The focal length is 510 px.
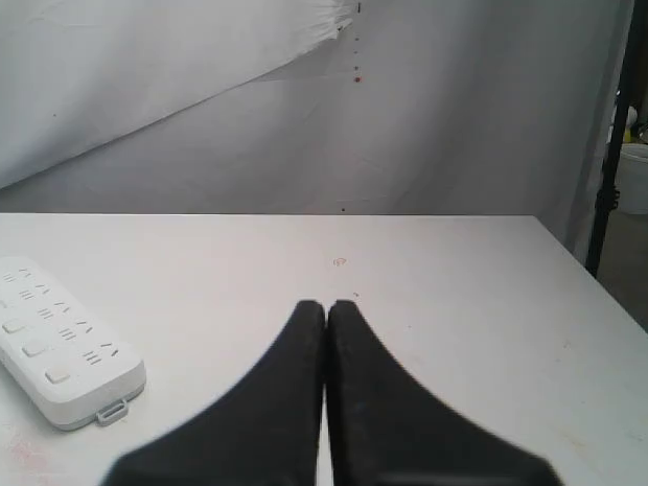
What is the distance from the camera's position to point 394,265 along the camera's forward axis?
573 mm

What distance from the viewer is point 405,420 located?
0.07 meters

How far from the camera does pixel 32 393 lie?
1.198 feet

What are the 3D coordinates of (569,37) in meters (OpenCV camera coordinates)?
(0.341, -0.287, 0.715)

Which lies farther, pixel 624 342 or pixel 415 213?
pixel 415 213

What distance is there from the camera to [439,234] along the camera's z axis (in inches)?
25.36

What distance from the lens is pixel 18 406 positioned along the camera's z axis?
1.239 ft

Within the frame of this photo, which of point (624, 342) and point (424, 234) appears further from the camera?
point (424, 234)

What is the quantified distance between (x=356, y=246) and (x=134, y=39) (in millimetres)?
455

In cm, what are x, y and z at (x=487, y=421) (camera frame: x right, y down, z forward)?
(11.7, 12.8, 38.0)

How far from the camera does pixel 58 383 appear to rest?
36.6 cm

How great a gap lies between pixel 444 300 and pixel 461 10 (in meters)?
0.45

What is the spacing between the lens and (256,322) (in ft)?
1.55

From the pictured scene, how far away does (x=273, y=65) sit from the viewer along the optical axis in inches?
30.42

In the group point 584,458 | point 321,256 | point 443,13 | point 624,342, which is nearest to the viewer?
point 584,458

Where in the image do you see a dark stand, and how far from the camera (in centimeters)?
(611, 148), 68.0 centimeters

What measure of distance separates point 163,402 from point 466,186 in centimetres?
62.6

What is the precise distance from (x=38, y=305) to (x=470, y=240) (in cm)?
46.7
